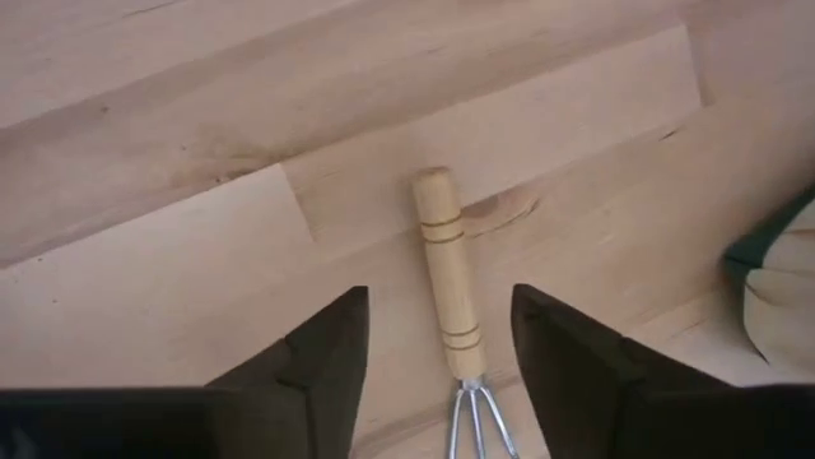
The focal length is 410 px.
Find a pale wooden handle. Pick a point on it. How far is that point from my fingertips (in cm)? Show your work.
Where the fingertips would meet: at (444, 303), depth ≈ 10.9 cm
Pale wooden handle: at (434, 191), depth ≈ 15.8 cm
Ahead = object depth - fingertip depth = 15.8 - 10.9 = 4.9 cm
Right of the fingertips ≈ 0.1 cm
Down from the fingertips ≈ -3.4 cm
Straight-line distance = √(ahead² + right² + down²) = √(4.9² + 0.1² + (-3.4)²) = 6.0 cm
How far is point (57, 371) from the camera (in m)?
0.161
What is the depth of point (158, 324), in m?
0.165
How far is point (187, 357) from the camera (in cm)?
16.9
